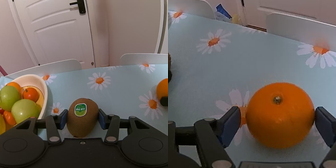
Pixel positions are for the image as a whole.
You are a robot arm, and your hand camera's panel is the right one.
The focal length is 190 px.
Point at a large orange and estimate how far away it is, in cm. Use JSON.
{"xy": [279, 114], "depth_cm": 12.0}
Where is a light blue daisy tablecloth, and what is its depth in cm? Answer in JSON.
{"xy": [274, 62], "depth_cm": 23.1}
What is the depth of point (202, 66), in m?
0.23
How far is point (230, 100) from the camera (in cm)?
19.8
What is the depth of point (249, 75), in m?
0.22
